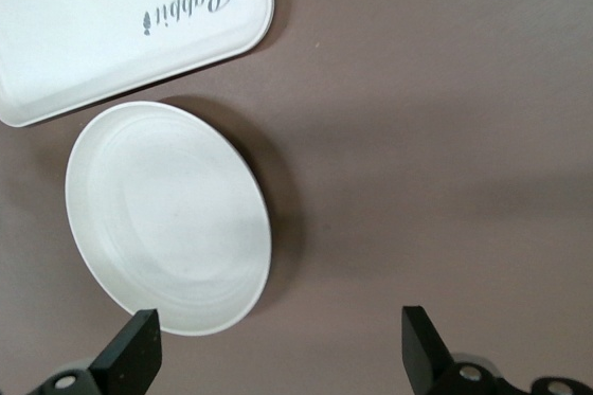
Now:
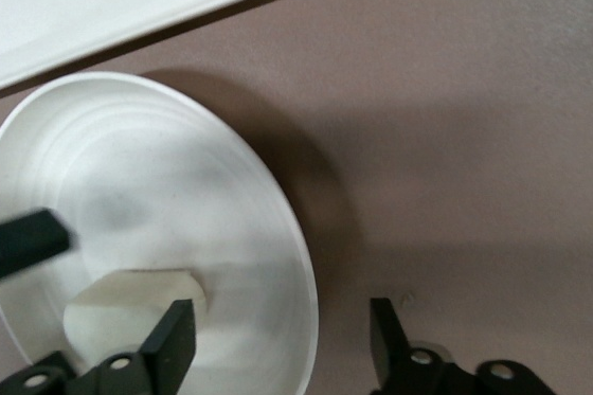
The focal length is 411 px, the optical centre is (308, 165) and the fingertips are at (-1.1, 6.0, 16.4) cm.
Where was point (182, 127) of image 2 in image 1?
[190, 131]
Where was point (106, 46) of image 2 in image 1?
[142, 84]
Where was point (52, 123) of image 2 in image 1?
[109, 130]
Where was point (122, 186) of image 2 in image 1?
[153, 169]
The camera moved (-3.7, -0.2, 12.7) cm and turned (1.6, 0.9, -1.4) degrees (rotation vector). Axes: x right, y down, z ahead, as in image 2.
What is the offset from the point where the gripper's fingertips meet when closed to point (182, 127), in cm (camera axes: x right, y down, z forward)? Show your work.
Match in image 1: (190, 131)
Lens distortion: small, but there's too little parallax to triangulate reliably
Estimated depth ≈ 19.1 cm
Right of the camera = (x − centre x) × depth ÷ focal length = (182 − 308) × 19.1 ÷ 411 = -5.9 cm
Down from the camera = (y − centre y) × depth ÷ focal length = (127 − 165) × 19.1 ÷ 411 = -1.8 cm
Offset = (right, down, depth) − fingertips = (-5.9, -1.8, 19.1) − (-1.1, 6.0, 16.4) = (-4.8, -7.8, 2.7) cm
Between the fingers? no
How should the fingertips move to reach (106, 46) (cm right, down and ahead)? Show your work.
Match in image 1: (142, 84)
Lens distortion: small
Without the rotation = (142, 84) rotated by (-1.6, -0.9, 1.4) degrees = (137, 91)
Disparity in y = 91 − 46 = 45 px
Pixels from centre = 91 − 165 = -74 px
Depth = (focal length × move down − pixels from centre × move ahead) ÷ disparity = (411 × (-0.2) − (-74) × 12.7) ÷ 45 = (-82.2 − (-939.8)) ÷ 45 = 857.6 ÷ 45 = 19.1 cm
Right of the camera = (x − centre x) × depth ÷ focal length = (106 − 308) × 19.1 ÷ 411 = -9.4 cm
Down from the camera = (y − centre y) × depth ÷ focal length = (46 − 165) × 19.1 ÷ 411 = -5.5 cm
Offset = (right, down, depth) − fingertips = (-9.4, -5.5, 19.1) − (-1.1, 6.0, 16.4) = (-8.3, -11.5, 2.7) cm
Between the fingers? no
